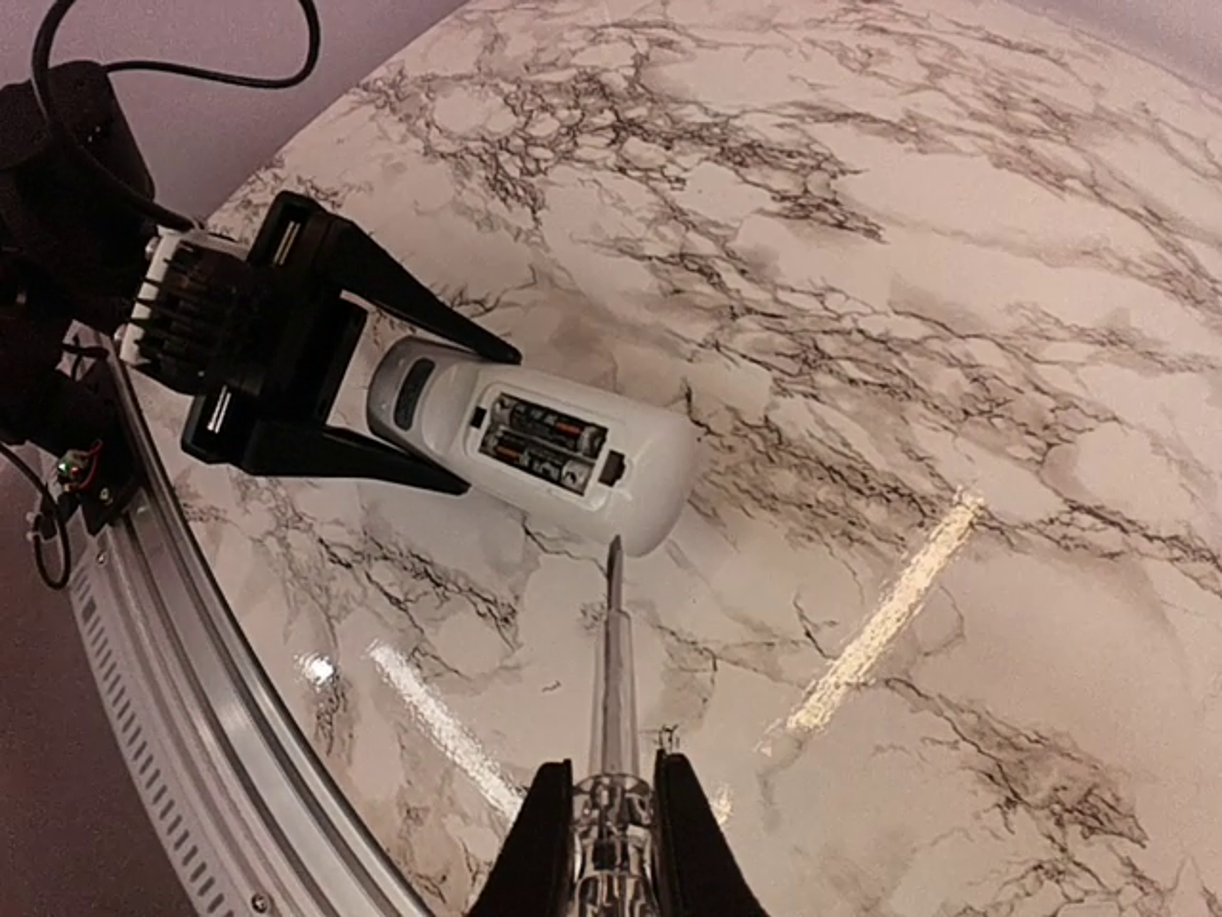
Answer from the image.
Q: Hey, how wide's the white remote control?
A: About 43 millimeters
